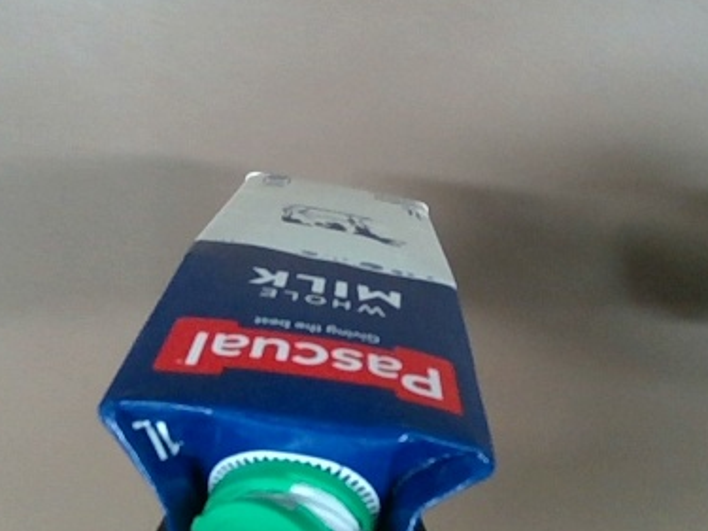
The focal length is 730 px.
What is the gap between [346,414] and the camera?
128 millimetres

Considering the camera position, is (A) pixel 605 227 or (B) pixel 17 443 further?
(B) pixel 17 443

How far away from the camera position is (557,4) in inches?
16.81

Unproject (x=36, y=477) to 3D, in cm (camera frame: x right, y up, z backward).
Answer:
(-23.4, -15.6, -53.0)

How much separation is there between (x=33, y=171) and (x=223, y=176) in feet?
0.403

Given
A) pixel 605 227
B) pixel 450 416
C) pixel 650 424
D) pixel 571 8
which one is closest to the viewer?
pixel 450 416

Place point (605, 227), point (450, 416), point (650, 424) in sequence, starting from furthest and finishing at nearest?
1. point (650, 424)
2. point (605, 227)
3. point (450, 416)

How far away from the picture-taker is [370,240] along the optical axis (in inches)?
8.92

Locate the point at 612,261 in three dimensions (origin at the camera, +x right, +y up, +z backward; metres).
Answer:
(0.165, 0.002, -0.470)

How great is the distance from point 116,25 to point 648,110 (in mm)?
323

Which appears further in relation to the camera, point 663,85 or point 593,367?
point 593,367

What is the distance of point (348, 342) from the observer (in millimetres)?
155

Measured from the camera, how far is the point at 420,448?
5.00 inches

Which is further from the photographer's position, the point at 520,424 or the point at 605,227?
the point at 520,424

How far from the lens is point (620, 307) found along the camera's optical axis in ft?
1.569

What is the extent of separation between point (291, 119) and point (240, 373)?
1.098 ft

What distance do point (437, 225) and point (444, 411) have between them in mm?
336

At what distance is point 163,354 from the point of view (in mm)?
136

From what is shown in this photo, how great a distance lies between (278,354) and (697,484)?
472 millimetres

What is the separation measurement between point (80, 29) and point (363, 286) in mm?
335

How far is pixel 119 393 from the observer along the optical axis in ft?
0.397

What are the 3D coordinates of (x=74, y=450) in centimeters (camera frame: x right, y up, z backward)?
(-20.3, -13.4, -52.3)

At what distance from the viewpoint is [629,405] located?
19.63 inches
